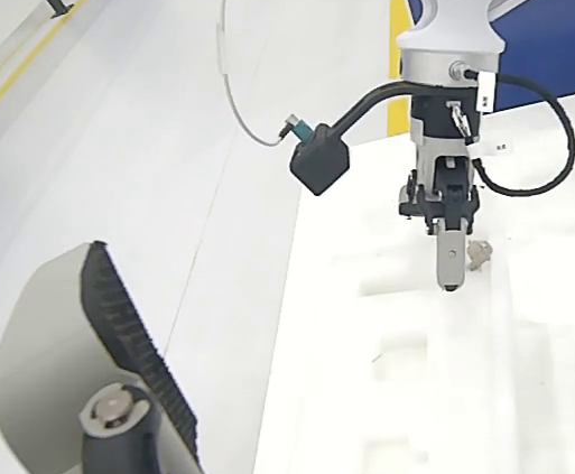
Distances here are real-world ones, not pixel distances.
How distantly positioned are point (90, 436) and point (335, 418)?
391 mm

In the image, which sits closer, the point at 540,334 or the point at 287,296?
the point at 540,334

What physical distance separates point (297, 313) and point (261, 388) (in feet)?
2.638

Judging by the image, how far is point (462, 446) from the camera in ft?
1.233

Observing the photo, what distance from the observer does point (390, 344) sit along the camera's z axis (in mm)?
479

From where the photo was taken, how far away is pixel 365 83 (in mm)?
2041

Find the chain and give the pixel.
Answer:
[480,256]

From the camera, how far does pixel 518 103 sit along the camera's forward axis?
0.737 m

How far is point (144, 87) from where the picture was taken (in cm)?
279.9

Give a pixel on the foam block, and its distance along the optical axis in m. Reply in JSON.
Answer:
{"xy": [404, 434], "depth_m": 0.409}

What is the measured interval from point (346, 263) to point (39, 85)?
3311 mm

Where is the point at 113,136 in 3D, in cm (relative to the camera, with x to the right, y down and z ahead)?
(-73.7, -43.5, 256.7)

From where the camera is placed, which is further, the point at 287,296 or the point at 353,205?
the point at 353,205

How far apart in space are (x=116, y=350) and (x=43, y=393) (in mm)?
13

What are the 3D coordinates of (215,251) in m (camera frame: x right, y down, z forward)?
(-0.210, 0.046, 1.716)

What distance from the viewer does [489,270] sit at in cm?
47.6

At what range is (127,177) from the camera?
2251 millimetres

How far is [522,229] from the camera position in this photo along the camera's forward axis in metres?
0.537

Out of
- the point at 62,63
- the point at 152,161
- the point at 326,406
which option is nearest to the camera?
the point at 326,406
